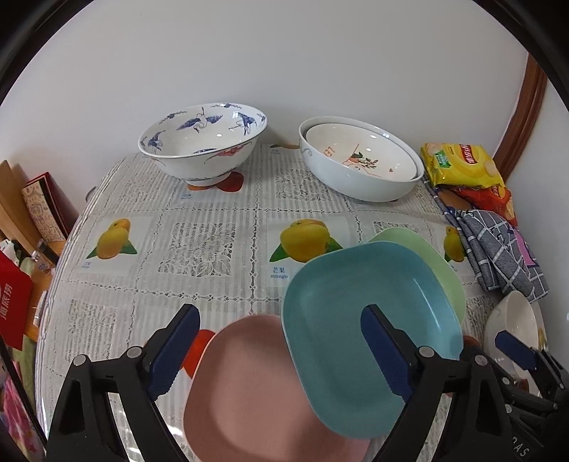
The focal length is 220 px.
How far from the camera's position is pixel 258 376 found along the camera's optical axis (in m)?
0.157

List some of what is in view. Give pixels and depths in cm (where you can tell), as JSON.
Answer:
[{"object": "blue-patterned bowl", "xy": [202, 141], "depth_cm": 32.1}, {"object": "green plate", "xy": [426, 259]}, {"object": "fruit-print tablecloth", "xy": [199, 242], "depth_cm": 23.6}, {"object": "plain white bowl", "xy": [515, 319]}, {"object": "pink plate", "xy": [249, 391], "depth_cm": 15.0}, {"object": "blue plate", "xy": [332, 314], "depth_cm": 16.1}]

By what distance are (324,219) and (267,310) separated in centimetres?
13.4

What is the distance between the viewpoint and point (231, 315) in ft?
0.633

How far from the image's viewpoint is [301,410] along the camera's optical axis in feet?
0.469

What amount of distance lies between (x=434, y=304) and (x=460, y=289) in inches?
3.34

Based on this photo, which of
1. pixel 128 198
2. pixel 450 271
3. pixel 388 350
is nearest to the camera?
pixel 388 350

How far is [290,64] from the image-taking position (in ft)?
0.876

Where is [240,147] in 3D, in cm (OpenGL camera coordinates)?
(-4.7, 11.4, -22.9)

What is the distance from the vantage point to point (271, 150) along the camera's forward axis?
0.362m

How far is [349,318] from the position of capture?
0.527 ft

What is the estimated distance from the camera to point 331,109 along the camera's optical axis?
0.337 metres

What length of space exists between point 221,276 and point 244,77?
319 millimetres

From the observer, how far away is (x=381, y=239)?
228 millimetres

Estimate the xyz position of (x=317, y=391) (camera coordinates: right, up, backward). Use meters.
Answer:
(0.023, -0.092, -0.118)

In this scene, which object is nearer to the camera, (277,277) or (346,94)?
(277,277)

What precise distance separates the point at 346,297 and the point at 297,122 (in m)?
0.331

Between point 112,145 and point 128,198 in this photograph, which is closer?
point 128,198
